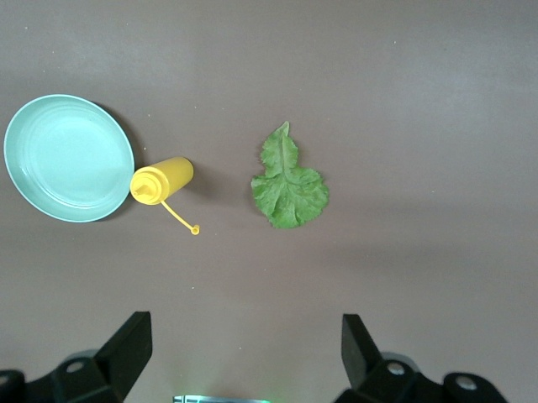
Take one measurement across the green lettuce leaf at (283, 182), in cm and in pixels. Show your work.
Actual span: about 13.9 cm
Opposite edges: (263, 149), (307, 221)
Span in the image = sqrt((307 - 263)^2 + (221 - 149)^2) = 84 px
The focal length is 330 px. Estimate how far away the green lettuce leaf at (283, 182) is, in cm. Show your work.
Distance = focal length * actual span / span in the image = 330 * 13.9 / 84 = 54.6 cm
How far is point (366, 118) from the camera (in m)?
0.510
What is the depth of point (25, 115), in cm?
48.8
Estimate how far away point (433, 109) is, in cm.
50.7
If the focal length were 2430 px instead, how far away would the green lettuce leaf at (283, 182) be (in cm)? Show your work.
Distance = focal length * actual span / span in the image = 2430 * 13.9 / 84 = 402.1 cm
